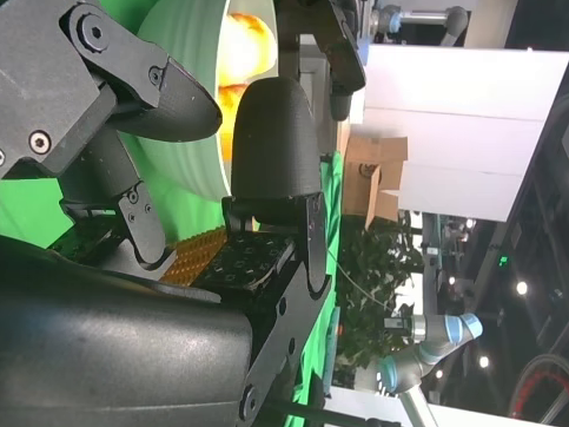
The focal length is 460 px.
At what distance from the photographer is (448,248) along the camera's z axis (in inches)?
213.00

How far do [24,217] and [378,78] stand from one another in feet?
7.956

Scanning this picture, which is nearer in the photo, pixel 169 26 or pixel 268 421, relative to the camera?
pixel 169 26

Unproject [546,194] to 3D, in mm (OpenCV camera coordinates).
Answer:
(2600, -194, 4665)

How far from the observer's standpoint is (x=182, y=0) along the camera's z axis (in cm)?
31.4

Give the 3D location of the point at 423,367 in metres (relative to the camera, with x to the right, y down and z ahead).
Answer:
(0.459, 0.511, 1.537)

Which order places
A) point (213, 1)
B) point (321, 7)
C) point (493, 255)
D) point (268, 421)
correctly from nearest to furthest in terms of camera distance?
point (213, 1)
point (321, 7)
point (268, 421)
point (493, 255)

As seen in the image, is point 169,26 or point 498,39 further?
point 498,39

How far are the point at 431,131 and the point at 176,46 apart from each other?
2492 mm

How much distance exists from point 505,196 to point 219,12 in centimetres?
283.3

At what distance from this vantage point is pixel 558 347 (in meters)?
4.205

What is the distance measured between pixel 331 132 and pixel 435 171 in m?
0.748

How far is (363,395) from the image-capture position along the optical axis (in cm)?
192.9

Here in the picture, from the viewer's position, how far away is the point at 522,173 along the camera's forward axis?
2.663 metres

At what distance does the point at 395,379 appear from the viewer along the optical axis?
1.566 metres

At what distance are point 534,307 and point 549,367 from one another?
0.610 m

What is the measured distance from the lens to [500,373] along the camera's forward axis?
512.6 cm

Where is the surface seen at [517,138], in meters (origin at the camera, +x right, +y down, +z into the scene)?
(1.261, -0.406, 2.530)

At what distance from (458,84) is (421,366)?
1525 mm

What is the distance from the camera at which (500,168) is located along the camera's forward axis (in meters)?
2.662

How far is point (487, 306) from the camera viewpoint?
5.411m

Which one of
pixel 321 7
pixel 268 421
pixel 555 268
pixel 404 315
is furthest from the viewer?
pixel 555 268
